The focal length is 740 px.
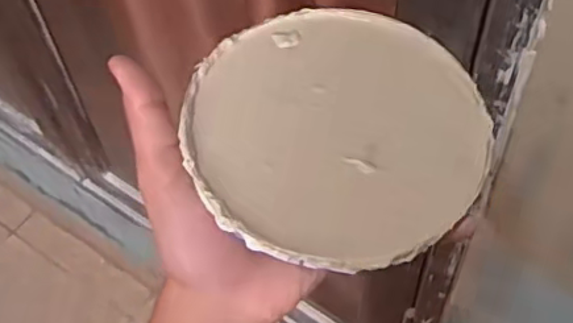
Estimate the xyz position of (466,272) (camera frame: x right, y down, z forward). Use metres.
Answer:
(0.189, 0.116, 0.753)

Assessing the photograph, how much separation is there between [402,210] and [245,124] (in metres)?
0.09

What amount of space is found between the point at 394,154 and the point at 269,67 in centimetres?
8.3

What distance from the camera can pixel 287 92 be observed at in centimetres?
37.7

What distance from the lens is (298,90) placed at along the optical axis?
0.38m

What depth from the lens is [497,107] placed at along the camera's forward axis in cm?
54.8

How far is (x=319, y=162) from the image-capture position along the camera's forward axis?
13.84 inches

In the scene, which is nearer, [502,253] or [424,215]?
[424,215]

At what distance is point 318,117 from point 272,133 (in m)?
0.03

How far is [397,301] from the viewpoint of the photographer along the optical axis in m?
1.00

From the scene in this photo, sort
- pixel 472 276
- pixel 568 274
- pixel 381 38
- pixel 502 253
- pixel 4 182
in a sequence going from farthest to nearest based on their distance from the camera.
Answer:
pixel 4 182, pixel 472 276, pixel 502 253, pixel 568 274, pixel 381 38

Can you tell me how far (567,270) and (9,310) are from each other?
143.3 centimetres

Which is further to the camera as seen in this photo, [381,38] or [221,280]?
[381,38]

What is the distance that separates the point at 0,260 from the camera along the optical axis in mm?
1766

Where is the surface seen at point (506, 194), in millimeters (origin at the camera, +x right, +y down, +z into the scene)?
(188, 28, 616)

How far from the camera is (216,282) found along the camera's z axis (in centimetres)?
34.5

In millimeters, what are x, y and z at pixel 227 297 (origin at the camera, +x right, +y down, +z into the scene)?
(-28, 65, 352)

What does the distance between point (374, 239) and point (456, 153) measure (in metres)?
0.06

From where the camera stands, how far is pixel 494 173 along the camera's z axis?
610 mm

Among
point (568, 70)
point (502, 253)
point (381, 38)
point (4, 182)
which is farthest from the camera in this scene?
point (4, 182)

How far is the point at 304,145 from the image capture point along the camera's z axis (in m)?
0.36

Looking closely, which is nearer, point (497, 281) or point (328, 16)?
point (328, 16)

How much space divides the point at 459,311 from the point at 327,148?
1.755ft
